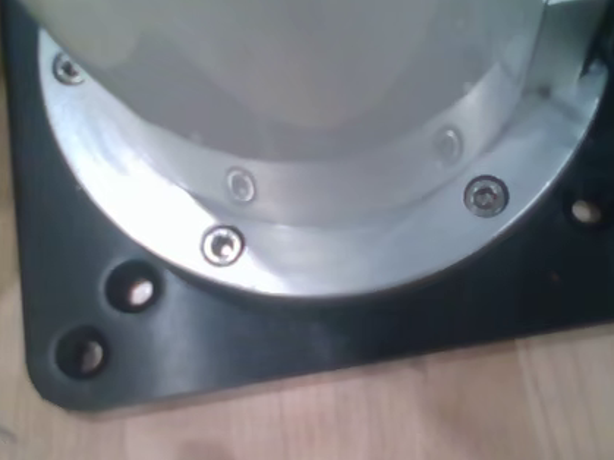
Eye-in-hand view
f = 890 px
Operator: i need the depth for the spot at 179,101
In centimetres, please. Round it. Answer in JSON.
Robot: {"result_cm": 13}
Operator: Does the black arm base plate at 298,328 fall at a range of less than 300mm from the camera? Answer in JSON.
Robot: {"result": true}
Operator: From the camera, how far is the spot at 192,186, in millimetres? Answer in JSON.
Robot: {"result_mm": 183}
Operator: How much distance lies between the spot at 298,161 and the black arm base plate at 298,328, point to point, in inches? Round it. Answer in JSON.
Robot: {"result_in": 2}
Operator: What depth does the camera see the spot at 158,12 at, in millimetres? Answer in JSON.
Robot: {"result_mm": 111}
